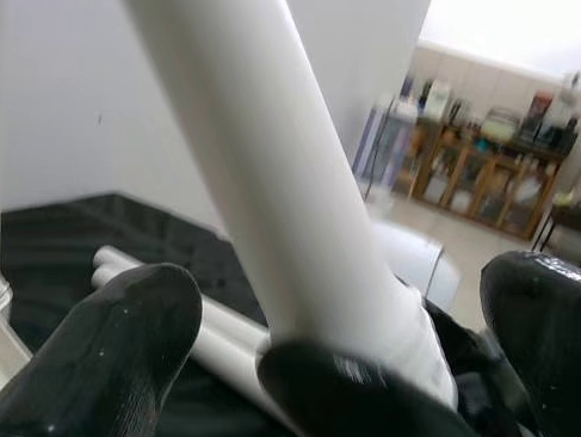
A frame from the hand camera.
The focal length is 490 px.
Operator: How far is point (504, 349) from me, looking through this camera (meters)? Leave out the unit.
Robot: 0.092
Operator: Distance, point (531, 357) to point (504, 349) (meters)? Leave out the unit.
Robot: 0.010
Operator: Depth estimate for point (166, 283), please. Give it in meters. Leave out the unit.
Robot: 0.089
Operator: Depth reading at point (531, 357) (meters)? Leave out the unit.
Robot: 0.082
